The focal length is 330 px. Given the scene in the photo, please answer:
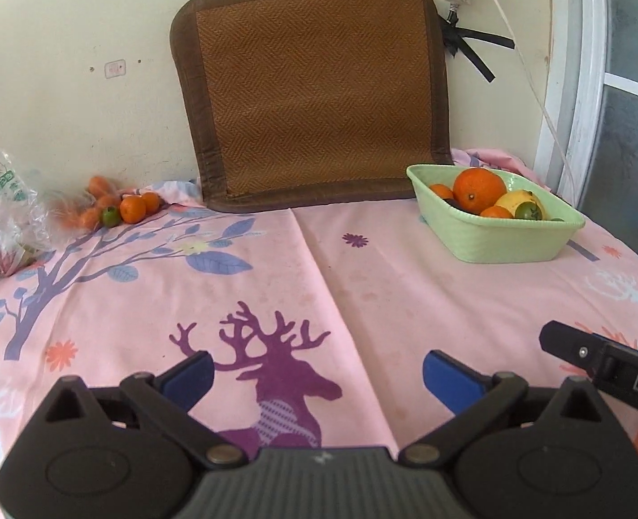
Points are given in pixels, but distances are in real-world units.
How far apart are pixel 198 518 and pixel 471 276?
28.5cm

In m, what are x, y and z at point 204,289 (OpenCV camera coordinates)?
(-0.095, 0.024, 0.266)

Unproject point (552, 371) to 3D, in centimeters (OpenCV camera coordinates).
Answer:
(16.3, 7.6, 18.1)

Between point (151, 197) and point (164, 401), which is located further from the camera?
point (151, 197)

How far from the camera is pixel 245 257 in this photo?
308mm

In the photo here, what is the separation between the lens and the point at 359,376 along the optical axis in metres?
0.189

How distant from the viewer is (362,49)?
0.406m

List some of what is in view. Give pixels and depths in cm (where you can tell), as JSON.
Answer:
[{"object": "yellow lemon", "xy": [518, 201], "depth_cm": 29.1}, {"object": "glass door", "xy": [637, 124]}, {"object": "brown woven mat", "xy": [314, 88], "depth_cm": 42.7}, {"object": "pale green basket", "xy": [494, 236], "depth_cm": 26.6}]

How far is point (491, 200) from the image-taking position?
12.98 inches

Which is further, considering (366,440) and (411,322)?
(411,322)

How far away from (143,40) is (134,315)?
0.382 meters

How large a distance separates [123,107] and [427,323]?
48.1cm

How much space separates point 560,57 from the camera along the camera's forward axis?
1.407 feet

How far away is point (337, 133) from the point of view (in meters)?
0.466

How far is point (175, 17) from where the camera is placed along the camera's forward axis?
0.334 metres

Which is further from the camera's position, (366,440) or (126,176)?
(126,176)

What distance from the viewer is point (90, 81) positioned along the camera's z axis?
0.353 meters

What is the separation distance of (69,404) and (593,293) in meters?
0.388
